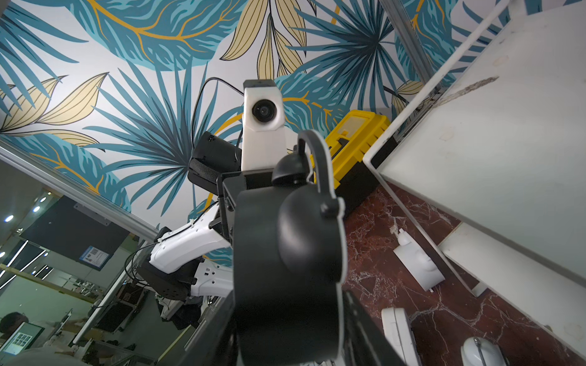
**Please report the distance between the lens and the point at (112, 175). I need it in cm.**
From where the picture was taken, the point at (112, 175) is about 61 cm away.

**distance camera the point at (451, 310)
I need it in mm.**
The distance between the lens and the point at (451, 310) is 387 mm.

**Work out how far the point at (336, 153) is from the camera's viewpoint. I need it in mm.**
The distance between the lens and the point at (336, 153) is 621 mm.

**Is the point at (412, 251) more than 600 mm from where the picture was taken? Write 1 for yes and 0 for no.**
0

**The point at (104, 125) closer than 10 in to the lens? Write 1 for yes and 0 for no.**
0

